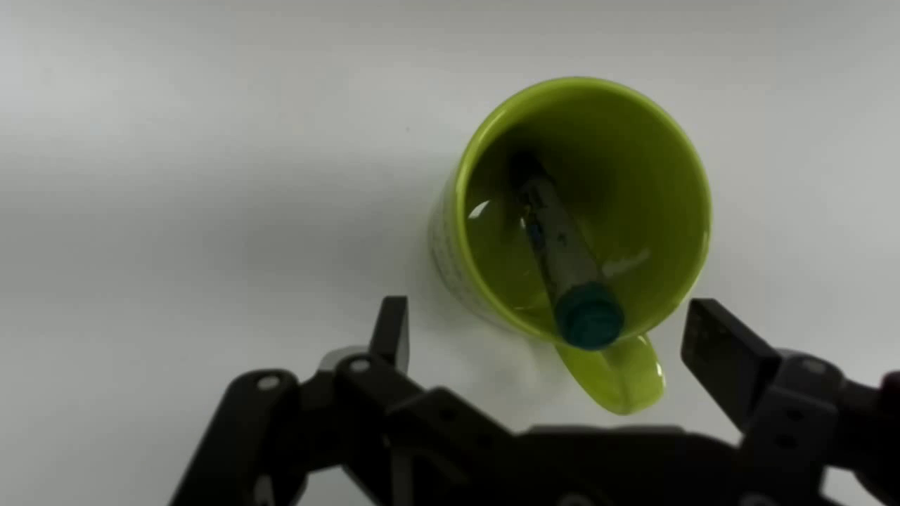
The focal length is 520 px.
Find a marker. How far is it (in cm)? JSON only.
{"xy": [588, 317], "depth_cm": 14.8}
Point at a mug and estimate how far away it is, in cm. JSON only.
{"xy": [620, 159], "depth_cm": 20.0}
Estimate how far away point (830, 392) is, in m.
0.107
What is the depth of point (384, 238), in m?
0.247
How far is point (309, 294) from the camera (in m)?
0.241
